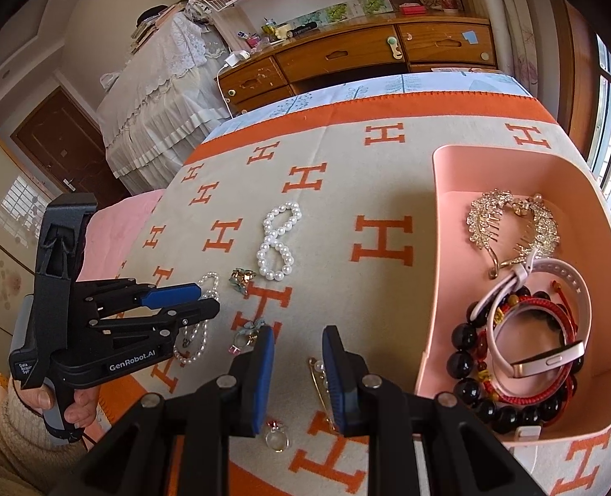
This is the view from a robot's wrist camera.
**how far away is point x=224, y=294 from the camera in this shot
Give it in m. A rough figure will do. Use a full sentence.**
Point x=224, y=294 is at a depth of 0.22 metres.

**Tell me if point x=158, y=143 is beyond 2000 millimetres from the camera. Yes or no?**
No

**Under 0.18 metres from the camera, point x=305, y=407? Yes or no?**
Yes

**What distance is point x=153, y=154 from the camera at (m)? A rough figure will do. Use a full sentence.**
The distance between the lens and point x=153, y=154 is 1.39 metres.

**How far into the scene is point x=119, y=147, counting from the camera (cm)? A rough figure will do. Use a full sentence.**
The camera is separated from point x=119, y=147 by 151 centimetres.

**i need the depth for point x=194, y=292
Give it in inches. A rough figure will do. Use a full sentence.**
The depth of point x=194, y=292 is 9 inches.

